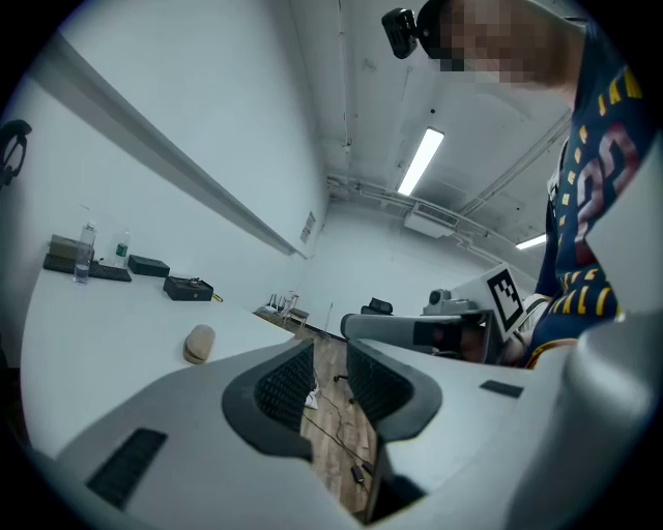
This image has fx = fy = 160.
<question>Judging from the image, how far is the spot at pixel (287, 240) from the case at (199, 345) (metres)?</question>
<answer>1.98 meters</answer>
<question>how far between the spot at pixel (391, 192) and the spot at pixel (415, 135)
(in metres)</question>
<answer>1.31 meters</answer>
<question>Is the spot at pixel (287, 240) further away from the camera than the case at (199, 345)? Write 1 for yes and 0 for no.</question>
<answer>1</answer>
